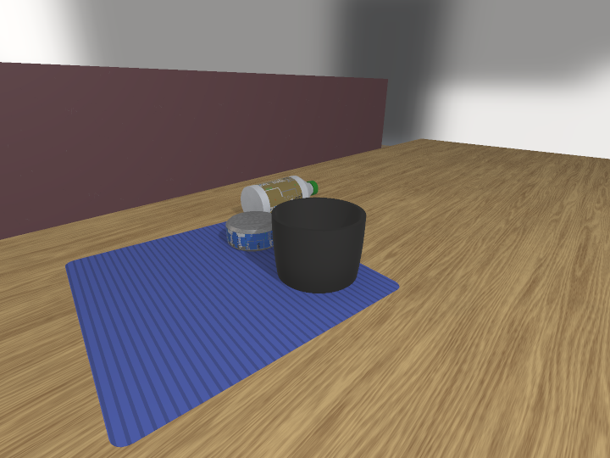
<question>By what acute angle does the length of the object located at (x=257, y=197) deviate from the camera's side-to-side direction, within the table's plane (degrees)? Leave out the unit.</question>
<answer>45</answer>
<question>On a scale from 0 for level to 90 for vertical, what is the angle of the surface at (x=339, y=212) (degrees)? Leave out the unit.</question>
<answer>89</answer>
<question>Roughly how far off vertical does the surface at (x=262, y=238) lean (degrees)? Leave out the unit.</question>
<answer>0</answer>
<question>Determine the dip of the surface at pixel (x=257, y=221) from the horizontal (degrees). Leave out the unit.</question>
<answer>0</answer>
